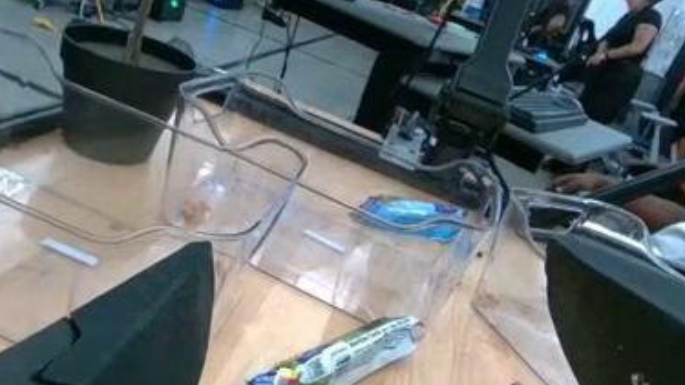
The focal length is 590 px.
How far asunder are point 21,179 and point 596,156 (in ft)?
3.69

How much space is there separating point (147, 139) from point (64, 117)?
78mm

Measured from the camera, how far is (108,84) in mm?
486

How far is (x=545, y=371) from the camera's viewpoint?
0.48 m

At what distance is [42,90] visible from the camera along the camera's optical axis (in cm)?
52.8

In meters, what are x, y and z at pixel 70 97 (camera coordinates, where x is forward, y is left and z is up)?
(0.502, 0.238, 0.083)

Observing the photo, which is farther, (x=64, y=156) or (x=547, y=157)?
(x=547, y=157)

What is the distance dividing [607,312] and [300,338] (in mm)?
339

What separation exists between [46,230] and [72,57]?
0.25 metres

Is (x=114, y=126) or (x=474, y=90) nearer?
(x=114, y=126)

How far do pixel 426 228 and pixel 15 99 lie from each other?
0.36 meters

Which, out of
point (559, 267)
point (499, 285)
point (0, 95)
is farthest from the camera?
point (499, 285)

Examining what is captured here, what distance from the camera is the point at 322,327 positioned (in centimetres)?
43.4

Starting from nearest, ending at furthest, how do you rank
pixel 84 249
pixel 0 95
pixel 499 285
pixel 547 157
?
1. pixel 84 249
2. pixel 0 95
3. pixel 499 285
4. pixel 547 157

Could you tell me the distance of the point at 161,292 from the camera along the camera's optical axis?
8.3cm

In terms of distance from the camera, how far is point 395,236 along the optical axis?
434 mm

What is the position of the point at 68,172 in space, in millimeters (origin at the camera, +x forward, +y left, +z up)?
(497, 235, 17)

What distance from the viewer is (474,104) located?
0.74 m

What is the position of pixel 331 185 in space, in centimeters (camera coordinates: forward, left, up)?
(69.5, 1.4, 0.9)

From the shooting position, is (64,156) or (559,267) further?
(64,156)

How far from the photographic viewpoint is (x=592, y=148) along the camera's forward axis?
4.019 feet

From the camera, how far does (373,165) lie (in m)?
0.80

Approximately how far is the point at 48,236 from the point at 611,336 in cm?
27.3
